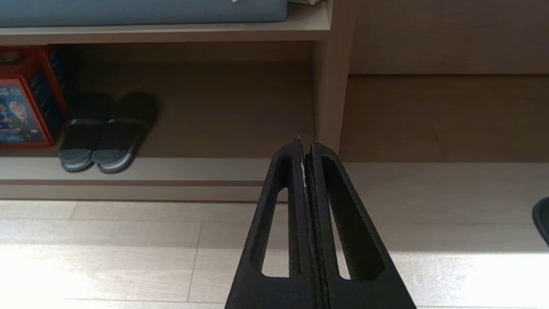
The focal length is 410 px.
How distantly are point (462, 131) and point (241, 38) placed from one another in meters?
0.72

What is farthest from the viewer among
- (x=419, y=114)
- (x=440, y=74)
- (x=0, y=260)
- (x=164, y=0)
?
(x=440, y=74)

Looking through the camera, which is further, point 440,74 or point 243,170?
point 440,74

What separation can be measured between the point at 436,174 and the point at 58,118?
94.5 centimetres

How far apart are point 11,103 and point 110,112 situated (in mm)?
220

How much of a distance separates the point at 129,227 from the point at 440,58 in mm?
1013

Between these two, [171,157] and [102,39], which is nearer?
[102,39]

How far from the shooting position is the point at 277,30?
2.229ft

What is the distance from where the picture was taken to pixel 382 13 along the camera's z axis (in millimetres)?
1191

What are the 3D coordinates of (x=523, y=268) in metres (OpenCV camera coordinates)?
(0.500, 0.229, 0.822)

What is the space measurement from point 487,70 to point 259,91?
2.362ft

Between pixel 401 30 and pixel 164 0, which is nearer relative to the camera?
pixel 164 0

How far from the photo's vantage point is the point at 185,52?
1.24m

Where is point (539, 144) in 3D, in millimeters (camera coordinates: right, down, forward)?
(691, -27, 1079)

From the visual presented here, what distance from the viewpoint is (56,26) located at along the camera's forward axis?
2.296 feet

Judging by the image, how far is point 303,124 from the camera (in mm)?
1045

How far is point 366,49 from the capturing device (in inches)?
49.91

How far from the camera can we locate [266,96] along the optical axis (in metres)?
1.14

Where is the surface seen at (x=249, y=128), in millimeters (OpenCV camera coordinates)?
(-62, -64, 1041)

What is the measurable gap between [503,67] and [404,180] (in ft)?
1.91

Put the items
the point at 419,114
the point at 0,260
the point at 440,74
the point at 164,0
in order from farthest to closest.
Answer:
the point at 440,74 > the point at 419,114 > the point at 0,260 > the point at 164,0

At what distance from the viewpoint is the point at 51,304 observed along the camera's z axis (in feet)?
2.58

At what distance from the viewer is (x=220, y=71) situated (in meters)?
1.23
